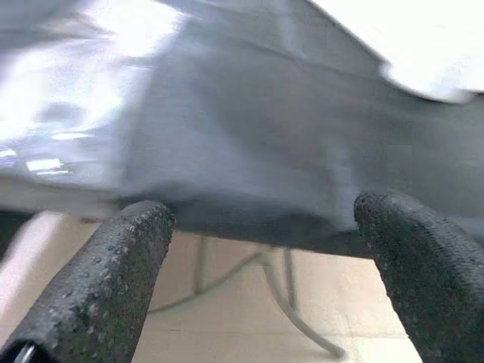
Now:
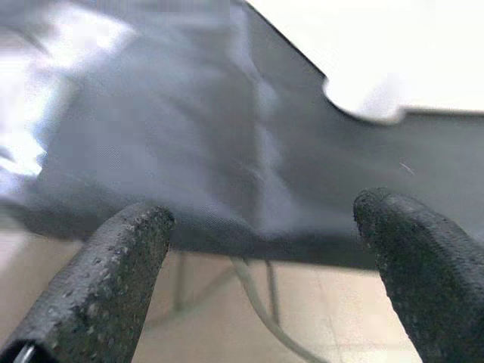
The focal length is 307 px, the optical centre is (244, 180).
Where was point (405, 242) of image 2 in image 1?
on the gripper
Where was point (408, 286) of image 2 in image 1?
on the gripper
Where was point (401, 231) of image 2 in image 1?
on the gripper
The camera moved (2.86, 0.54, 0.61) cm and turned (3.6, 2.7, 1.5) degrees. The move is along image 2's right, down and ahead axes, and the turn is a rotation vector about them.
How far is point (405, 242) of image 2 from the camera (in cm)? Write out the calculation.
Same point in image 1: it moves with the camera, so can't triangulate
Depth: about 7.5 cm
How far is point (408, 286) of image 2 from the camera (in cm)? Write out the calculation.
Same point in image 1: it moves with the camera, so can't triangulate
Depth: about 7.3 cm
